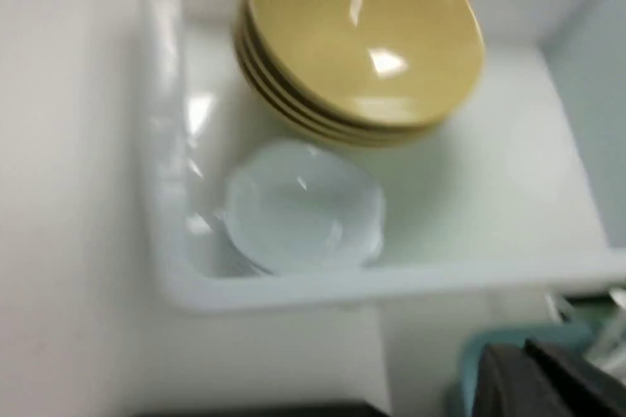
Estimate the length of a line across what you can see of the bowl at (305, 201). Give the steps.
Physical size ≈ 12.2 cm
Edges: (225, 206), (384, 206)
Size in the image = 384 - 225 = 159 px
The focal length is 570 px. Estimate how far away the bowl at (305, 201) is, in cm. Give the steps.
Depth = focal length * physical size / size in the image = 570 * 12.2 / 159 = 43.7 cm
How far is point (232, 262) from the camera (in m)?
0.468
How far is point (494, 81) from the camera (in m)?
0.624
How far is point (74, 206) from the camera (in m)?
0.462
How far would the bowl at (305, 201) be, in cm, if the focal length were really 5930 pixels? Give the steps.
Depth = focal length * physical size / size in the image = 5930 * 12.2 / 159 = 455.0 cm
